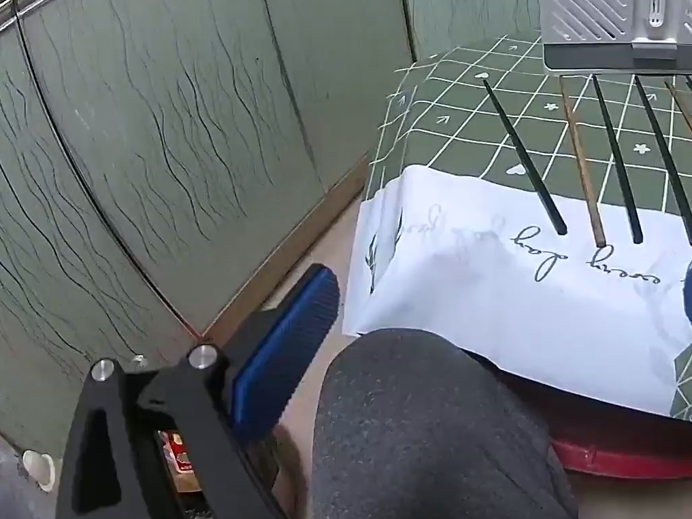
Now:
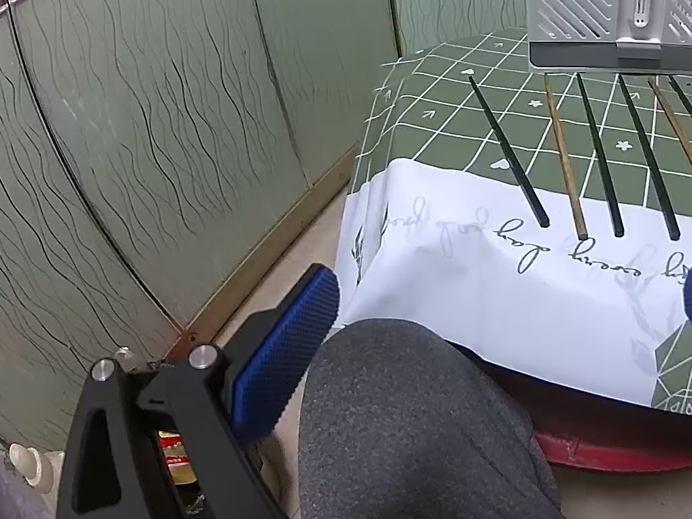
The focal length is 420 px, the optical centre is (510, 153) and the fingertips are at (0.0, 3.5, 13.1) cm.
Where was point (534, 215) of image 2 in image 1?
[551, 222]
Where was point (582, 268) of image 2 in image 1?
[601, 276]
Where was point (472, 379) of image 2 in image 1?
[488, 390]
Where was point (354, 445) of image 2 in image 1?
[368, 458]
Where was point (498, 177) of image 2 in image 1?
[514, 183]
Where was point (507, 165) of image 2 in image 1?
[524, 171]
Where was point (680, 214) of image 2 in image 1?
out of view
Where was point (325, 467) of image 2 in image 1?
[339, 480]
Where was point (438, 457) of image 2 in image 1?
[452, 470]
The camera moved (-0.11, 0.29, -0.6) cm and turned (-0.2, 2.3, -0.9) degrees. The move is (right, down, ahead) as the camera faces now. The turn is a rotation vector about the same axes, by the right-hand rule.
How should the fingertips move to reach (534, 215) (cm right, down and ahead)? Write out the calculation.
Same point in image 1: (551, 222)
Lens distortion: small
With the camera's turn undone = (551, 222) rotated by (0.2, -2.3, 0.9) degrees = (533, 221)
Parallax in y = 221 - 215 = 6 px, too small to triangulate
Depth by eye ≈ 29.5 cm
Right of the camera = (x - centre x) · depth / focal length = (534 - 510) · 29.5 / 420 = 1.7 cm
Down from the camera = (y - centre y) · depth / focal length = (215 - 153) · 29.5 / 420 = 4.4 cm
Offset = (right, down, depth) - fingertips = (1.7, 4.4, 29.5) - (0.0, 3.5, 13.1) = (1.7, 0.9, 16.4) cm
If I closed now, would that point be between the fingertips? no
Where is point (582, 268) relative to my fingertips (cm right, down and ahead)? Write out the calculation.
Same point in image 1: (601, 276)
Lens distortion: small
With the camera's turn undone = (601, 276) rotated by (0.2, -2.3, 0.9) degrees = (582, 275)
Parallax in y = 275 - 268 = 7 px, too small to triangulate
Depth by eye ≈ 25.4 cm
Right of the camera ≈ 4.5 cm
Down from the camera ≈ 7.2 cm
Offset = (right, down, depth) - fingertips = (4.5, 7.2, 25.4) - (0.0, 3.5, 13.1) = (4.5, 3.7, 12.3) cm
If I closed now, would that point be between the fingertips? no
